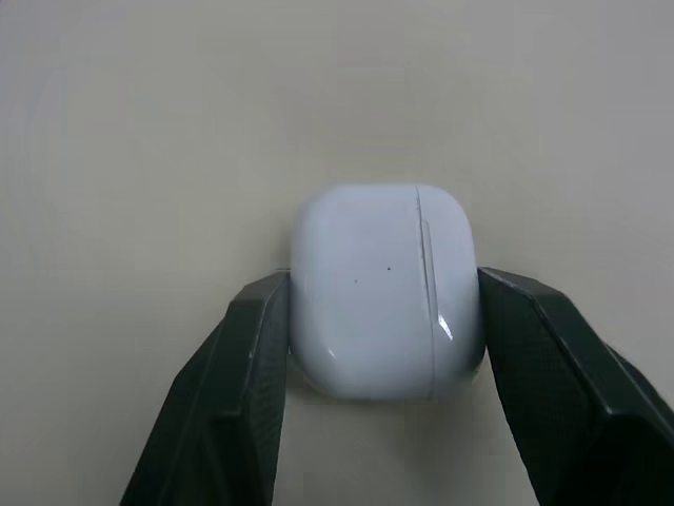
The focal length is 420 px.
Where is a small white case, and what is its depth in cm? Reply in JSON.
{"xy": [383, 290], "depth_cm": 8.8}
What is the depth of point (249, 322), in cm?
7.0
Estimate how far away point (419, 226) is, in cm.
9.6
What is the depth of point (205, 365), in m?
0.065
